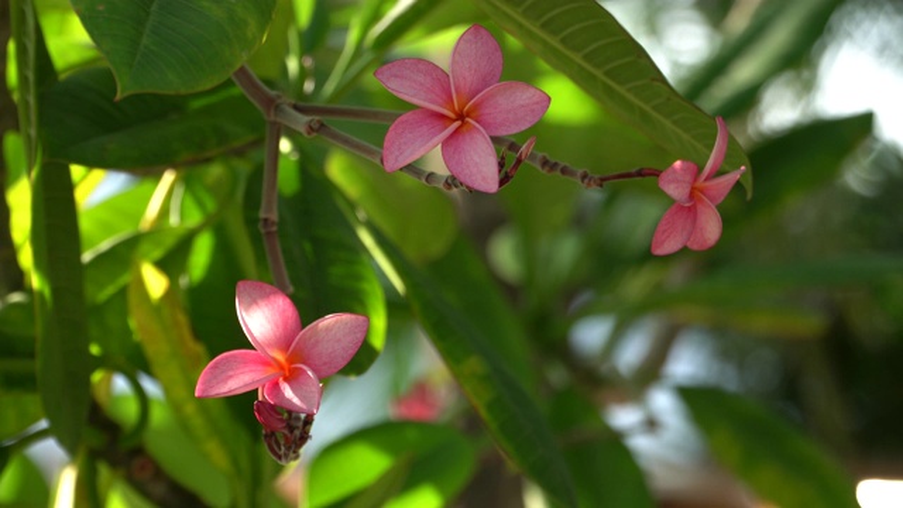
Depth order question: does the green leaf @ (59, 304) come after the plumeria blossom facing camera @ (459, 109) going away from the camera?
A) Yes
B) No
A) Yes
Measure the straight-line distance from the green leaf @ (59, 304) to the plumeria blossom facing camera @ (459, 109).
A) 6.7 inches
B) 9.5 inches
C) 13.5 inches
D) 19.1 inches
B) 9.5 inches
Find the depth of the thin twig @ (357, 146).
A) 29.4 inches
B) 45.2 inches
A) 29.4 inches
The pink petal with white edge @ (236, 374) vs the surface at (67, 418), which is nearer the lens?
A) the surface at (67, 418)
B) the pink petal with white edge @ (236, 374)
B) the pink petal with white edge @ (236, 374)
